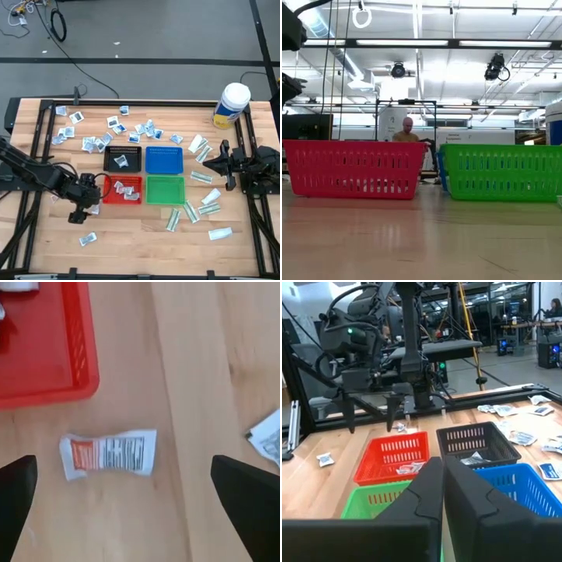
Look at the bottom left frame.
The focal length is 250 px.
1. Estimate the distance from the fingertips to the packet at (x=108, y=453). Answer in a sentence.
The packet at (x=108, y=453) is 52 millimeters away.
